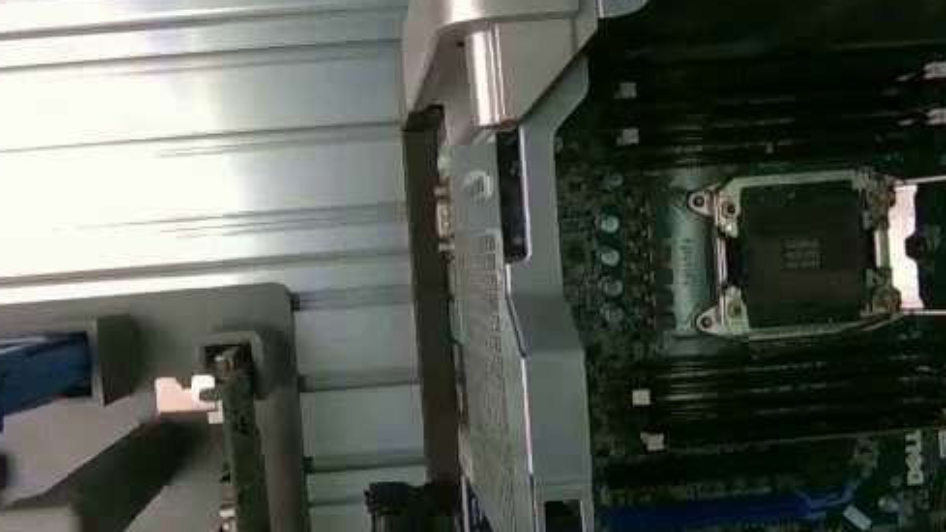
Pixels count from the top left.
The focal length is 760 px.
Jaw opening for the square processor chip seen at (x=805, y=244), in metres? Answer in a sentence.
A grasp on the square processor chip seen at (x=805, y=244) requires a jaw opening of about 0.060 m.
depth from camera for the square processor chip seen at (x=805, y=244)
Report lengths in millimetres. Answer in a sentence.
The square processor chip seen at (x=805, y=244) lies at roughly 352 mm from the camera.
